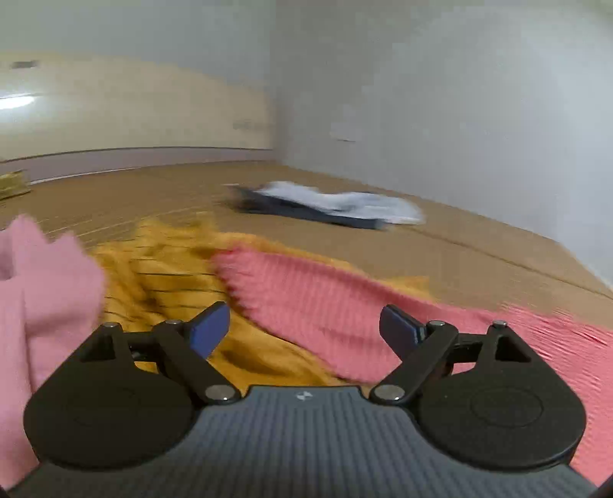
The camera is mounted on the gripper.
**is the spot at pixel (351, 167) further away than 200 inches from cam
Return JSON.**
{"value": false}

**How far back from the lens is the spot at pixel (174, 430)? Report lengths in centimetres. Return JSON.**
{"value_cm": 4.8}

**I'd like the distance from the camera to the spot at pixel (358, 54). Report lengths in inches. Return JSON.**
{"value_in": 62.7}

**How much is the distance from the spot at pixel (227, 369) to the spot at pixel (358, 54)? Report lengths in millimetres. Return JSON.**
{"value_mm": 2003}

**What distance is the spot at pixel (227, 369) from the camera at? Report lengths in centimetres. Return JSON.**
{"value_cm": 23.4}

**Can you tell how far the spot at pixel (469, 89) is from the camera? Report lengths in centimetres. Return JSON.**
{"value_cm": 132.7}

